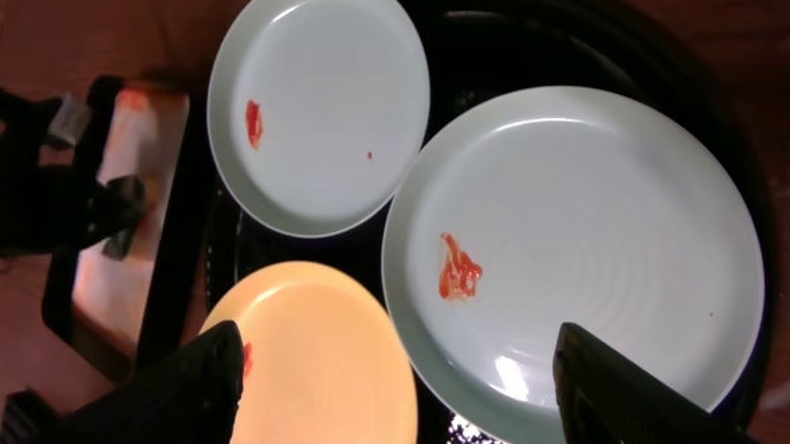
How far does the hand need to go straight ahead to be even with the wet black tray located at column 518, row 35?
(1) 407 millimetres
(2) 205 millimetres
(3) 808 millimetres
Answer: 2
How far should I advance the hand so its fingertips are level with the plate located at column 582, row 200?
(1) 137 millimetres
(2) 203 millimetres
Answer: 1
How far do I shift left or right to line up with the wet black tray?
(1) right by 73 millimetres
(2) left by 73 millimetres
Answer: 1
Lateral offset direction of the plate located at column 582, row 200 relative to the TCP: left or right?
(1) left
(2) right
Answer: 2
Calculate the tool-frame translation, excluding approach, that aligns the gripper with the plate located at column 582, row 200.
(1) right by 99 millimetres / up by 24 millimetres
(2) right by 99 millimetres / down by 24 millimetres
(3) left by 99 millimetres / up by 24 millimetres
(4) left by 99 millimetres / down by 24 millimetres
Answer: 2
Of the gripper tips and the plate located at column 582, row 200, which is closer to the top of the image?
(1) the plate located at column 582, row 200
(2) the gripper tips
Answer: 1
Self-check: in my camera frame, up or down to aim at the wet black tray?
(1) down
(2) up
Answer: 2
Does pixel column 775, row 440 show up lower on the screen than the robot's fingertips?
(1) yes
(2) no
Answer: 1
